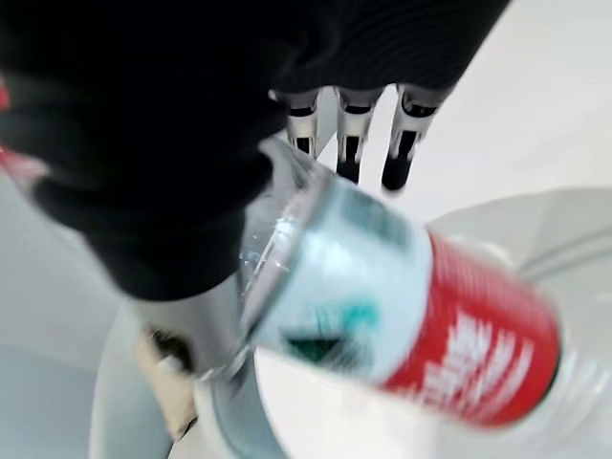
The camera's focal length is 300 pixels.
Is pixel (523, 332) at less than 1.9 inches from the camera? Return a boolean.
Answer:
False
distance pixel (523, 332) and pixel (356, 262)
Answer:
3.1 inches.
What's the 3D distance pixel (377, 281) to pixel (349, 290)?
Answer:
0.4 inches.
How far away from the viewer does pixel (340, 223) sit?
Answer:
3.9 inches.
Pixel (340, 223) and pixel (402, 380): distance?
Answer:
2.6 inches.
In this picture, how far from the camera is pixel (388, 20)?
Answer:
2.6 inches.
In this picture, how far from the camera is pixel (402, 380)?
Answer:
4.6 inches.
